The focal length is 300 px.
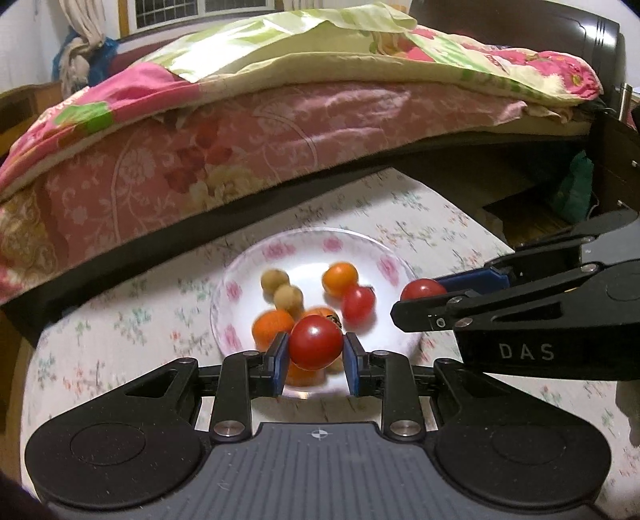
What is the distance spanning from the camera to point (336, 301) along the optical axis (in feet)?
0.925

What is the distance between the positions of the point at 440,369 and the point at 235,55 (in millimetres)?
359

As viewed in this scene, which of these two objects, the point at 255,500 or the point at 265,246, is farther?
the point at 265,246

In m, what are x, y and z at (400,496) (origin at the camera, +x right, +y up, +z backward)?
(0.014, -0.038, -0.039)

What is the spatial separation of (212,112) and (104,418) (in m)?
0.316

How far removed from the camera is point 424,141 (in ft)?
1.378

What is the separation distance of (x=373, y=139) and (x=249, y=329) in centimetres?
28.5

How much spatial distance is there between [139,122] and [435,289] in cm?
31.9

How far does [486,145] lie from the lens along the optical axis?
0.501m

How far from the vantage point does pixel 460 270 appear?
31.4 cm

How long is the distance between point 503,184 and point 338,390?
66.9 centimetres

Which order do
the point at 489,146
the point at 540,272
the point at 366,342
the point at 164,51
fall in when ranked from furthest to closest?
the point at 489,146
the point at 164,51
the point at 366,342
the point at 540,272

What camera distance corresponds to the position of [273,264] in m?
0.305

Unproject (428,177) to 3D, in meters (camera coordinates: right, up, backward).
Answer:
(0.182, 0.158, -0.462)

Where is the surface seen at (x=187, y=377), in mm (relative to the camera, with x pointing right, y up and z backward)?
(-42, -34, -86)

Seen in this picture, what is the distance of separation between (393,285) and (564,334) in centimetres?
21.7

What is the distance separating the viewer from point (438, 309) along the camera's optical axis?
13.5 centimetres

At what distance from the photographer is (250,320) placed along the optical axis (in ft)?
0.863

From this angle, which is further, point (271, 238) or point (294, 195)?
point (294, 195)

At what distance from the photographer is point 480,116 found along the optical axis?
42.8cm

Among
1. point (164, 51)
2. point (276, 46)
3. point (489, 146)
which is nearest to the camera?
point (276, 46)

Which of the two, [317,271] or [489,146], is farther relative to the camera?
[489,146]

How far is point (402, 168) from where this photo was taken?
0.421 metres
